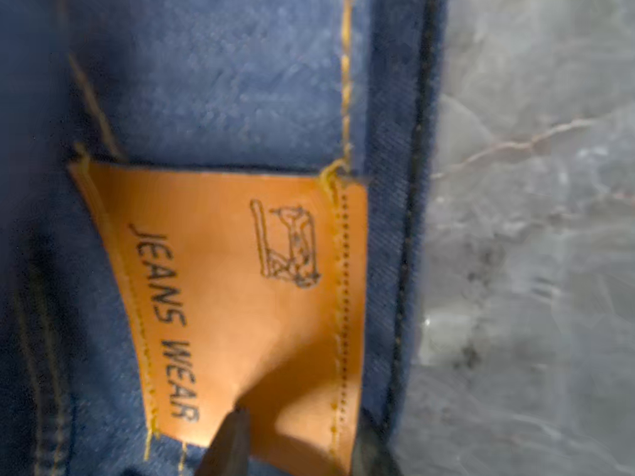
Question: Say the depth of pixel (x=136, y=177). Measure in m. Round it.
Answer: That's 0.09 m.

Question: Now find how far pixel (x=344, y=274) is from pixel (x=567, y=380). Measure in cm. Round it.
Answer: ~4 cm

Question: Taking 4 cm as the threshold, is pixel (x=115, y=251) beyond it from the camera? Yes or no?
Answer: Yes

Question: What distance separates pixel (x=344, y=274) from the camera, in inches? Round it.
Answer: Close to 3 in.

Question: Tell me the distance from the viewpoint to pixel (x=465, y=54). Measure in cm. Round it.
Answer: I'd say 7 cm.

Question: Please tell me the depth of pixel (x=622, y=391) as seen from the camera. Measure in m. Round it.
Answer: It's about 0.08 m away.

